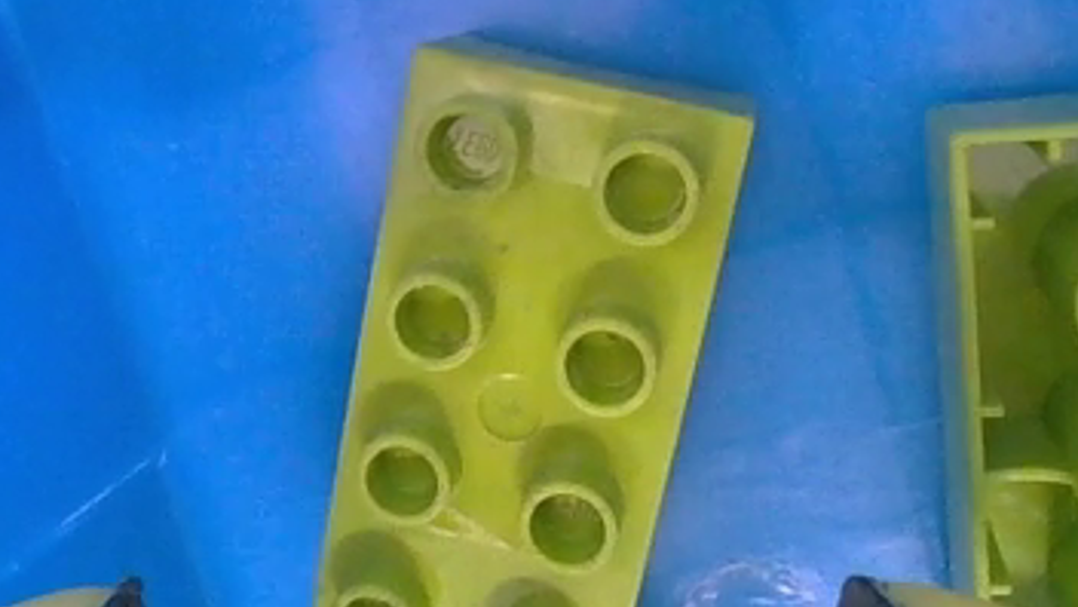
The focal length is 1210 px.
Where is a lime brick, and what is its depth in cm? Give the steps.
Location: (531, 378)
Edge pixels: (355, 354), (682, 423)
Span in the image = √((682 - 355)² + (423 - 354)²) = 334 px
True span ≈ 3.1 cm
Depth = focal length · true span / span in the image = 1210 · 3.1 / 334 = 11.2 cm
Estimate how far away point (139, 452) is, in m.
0.14
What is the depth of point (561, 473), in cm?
11.0
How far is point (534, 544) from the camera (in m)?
0.11
